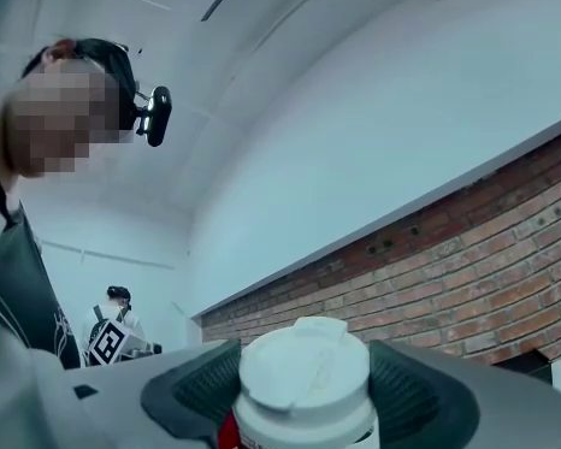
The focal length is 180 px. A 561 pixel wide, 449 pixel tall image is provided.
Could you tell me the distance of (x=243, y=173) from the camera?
1.698 metres

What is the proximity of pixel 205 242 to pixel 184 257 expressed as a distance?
2.496 ft

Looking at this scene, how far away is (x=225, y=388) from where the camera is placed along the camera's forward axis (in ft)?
0.213

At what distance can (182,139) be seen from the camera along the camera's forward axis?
1968 millimetres

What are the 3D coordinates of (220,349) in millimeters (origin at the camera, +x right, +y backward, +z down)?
(-30, -72, 57)

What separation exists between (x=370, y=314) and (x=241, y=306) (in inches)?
43.73

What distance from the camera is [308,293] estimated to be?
3.010ft

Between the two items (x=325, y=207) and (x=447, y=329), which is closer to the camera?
(x=447, y=329)

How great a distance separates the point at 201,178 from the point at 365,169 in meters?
2.352

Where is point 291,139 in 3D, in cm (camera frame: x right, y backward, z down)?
(7.0, -123.0, -60.1)

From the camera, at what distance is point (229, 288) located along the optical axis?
1.333 m

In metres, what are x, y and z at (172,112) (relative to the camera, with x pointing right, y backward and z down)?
(-1.147, -1.681, -1.187)

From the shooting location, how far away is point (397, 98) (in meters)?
0.655

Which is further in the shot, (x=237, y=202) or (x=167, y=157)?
(x=167, y=157)

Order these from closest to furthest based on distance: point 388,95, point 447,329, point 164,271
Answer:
1. point 447,329
2. point 388,95
3. point 164,271

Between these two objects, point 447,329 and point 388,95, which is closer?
point 447,329

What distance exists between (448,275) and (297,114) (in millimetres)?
1373

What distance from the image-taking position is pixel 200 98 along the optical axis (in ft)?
5.285

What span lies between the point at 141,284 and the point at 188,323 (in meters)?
0.774

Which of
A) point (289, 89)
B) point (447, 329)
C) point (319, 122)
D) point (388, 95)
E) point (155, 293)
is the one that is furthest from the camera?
point (155, 293)

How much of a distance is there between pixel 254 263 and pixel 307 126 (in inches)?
37.32

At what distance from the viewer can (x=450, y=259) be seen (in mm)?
458

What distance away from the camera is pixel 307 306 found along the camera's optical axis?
895 millimetres
